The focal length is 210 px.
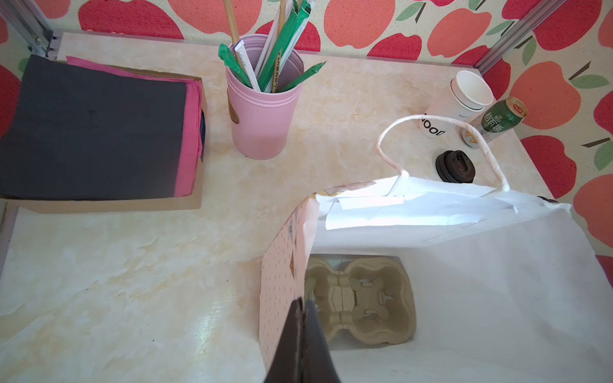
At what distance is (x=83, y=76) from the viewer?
327 mm

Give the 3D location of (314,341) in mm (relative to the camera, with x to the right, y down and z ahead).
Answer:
(4, 46, 69)

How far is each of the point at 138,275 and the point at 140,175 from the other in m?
0.13

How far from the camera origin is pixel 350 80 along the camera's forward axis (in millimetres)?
553

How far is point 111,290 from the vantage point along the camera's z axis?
0.29 m

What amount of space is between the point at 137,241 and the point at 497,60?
1.10 m

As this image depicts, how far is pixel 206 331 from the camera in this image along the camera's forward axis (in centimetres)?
29.4

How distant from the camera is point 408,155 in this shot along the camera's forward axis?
0.51m

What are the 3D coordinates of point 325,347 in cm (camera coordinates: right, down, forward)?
(0.7, 4.6, 6.6)

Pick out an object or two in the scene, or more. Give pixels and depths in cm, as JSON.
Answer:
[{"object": "pulp cup carrier", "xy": [361, 298], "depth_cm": 32.1}]

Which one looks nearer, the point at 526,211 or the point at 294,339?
the point at 294,339

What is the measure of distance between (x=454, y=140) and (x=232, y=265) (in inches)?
23.84

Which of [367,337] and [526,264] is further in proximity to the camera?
[367,337]

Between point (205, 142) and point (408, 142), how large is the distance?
0.46 metres

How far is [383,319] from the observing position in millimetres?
316

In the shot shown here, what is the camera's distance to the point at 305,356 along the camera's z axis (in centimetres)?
6.4

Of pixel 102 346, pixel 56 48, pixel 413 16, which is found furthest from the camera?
pixel 413 16

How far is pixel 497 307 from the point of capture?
0.22 m
